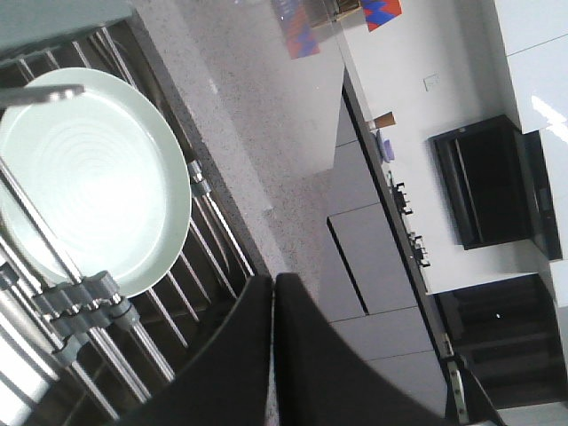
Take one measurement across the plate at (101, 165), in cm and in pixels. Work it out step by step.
True span ≈ 18.8 cm
Opposite edges: (39, 76), (171, 265)
Span in the image = √((171 - 39)² + (265 - 76)²) = 231 px
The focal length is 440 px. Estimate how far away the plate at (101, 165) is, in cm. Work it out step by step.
Depth = focal length · true span / span in the image = 440 · 18.8 / 231 = 35.8 cm
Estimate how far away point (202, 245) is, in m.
0.473
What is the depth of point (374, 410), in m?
0.060
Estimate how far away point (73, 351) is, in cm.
32.5
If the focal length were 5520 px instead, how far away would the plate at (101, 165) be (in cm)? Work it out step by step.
Depth = focal length · true span / span in the image = 5520 · 18.8 / 231 = 449.2 cm
